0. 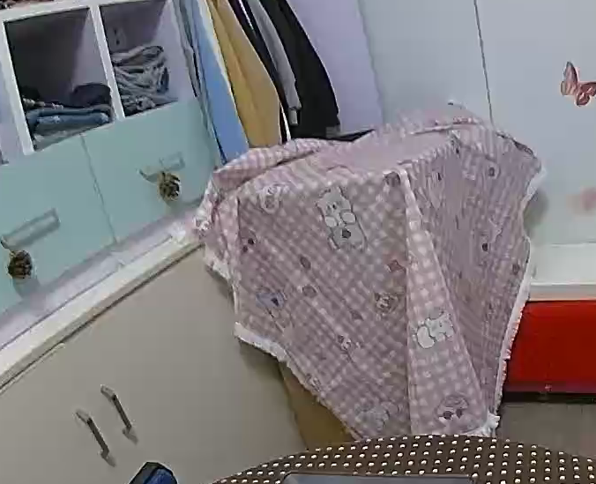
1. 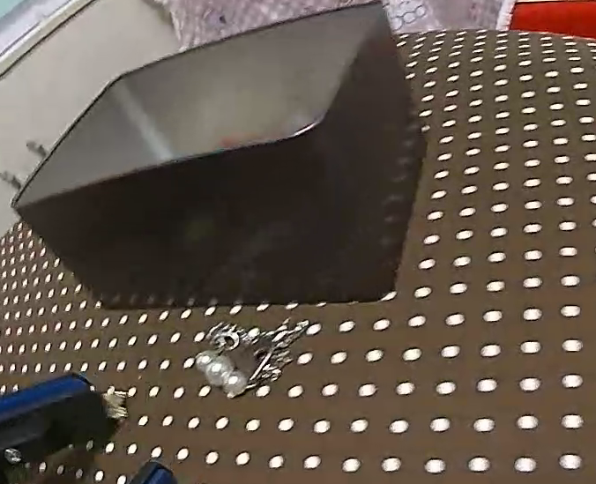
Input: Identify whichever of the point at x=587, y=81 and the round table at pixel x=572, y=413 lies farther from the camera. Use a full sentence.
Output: Of the point at x=587, y=81 and the round table at pixel x=572, y=413, the one sitting further away is the point at x=587, y=81.
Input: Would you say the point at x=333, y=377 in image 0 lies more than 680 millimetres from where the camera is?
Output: Yes
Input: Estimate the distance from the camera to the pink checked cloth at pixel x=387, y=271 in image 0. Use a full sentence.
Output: The camera is separated from the pink checked cloth at pixel x=387, y=271 in image 0 by 1021 millimetres.
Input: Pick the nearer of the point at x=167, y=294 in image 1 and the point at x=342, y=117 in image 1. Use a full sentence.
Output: Between the point at x=342, y=117 in image 1 and the point at x=167, y=294 in image 1, the nearer to the camera turns out to be the point at x=342, y=117 in image 1.
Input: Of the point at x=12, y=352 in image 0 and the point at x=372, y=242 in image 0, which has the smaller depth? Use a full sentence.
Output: Looking at the point at x=12, y=352 in image 0 and the point at x=372, y=242 in image 0, the camera sits closer to the point at x=12, y=352 in image 0.
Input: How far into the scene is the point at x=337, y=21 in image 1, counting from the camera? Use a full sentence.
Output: The point at x=337, y=21 in image 1 lies at roughly 203 millimetres from the camera.
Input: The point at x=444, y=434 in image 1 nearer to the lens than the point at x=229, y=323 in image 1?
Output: Yes
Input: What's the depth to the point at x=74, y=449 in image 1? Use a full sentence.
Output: The z-distance from the camera to the point at x=74, y=449 in image 1 is 189 millimetres.
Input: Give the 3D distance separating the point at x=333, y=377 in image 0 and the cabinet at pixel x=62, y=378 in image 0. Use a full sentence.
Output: From the point at x=333, y=377 in image 0 to the cabinet at pixel x=62, y=378 in image 0 it is 593 millimetres.
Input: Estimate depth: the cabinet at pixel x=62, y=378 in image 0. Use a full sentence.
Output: The camera is separated from the cabinet at pixel x=62, y=378 in image 0 by 842 millimetres.
